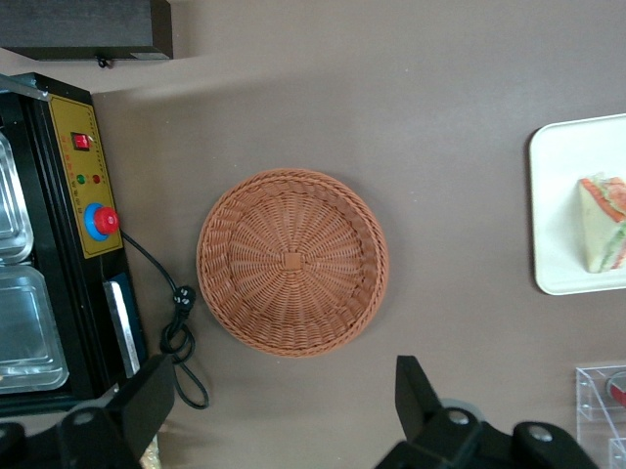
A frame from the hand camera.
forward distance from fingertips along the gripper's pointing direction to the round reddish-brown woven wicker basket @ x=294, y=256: 444 mm
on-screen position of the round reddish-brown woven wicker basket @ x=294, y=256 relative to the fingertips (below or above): above
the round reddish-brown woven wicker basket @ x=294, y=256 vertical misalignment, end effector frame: down: 49 mm
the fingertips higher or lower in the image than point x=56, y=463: higher
